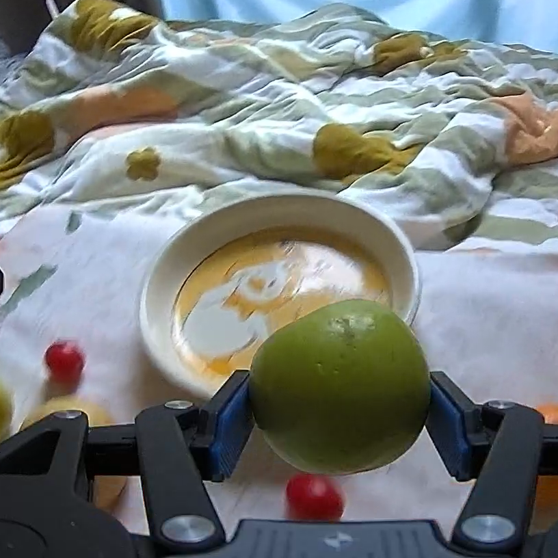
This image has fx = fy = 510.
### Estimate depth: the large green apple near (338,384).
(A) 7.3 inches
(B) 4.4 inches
(B)

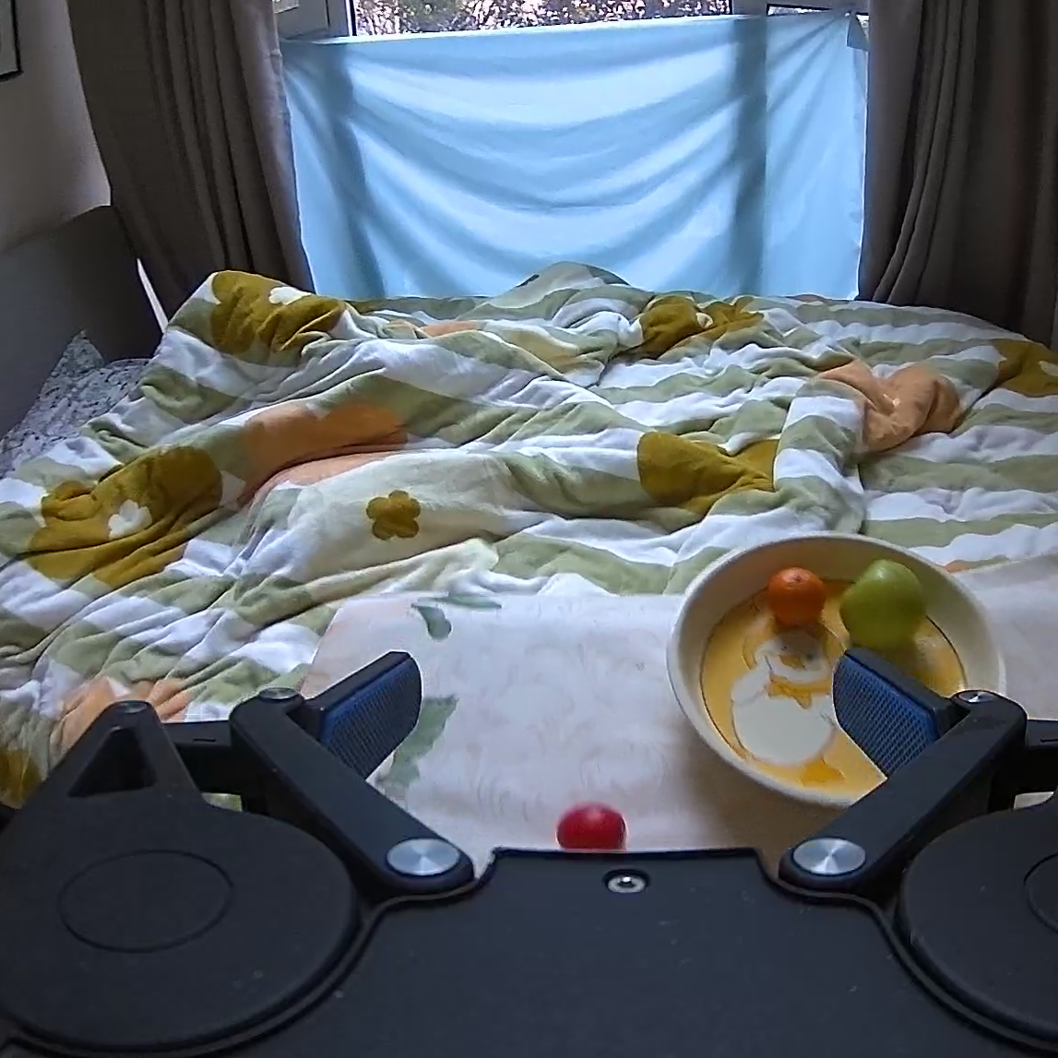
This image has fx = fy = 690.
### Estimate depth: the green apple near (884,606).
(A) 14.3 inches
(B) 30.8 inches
(A)

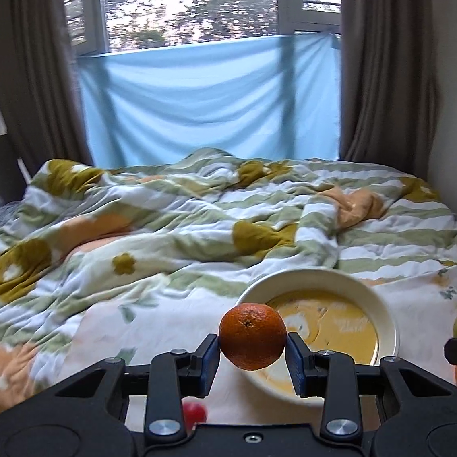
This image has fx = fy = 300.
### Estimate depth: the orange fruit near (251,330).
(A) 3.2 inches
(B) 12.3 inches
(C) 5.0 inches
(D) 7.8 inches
(C)

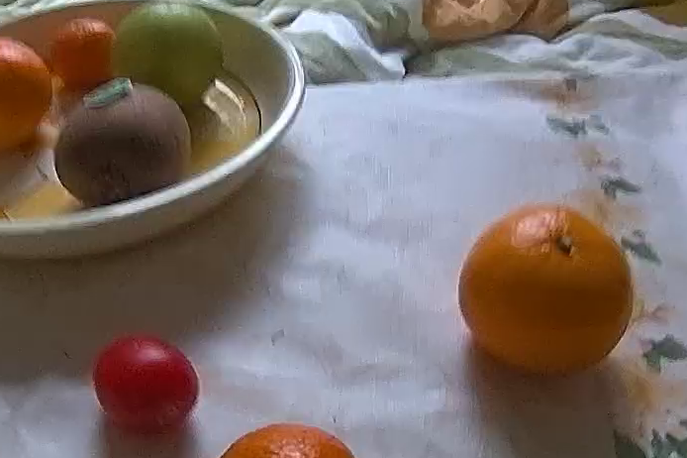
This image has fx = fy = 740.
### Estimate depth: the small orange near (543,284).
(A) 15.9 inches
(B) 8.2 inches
(B)

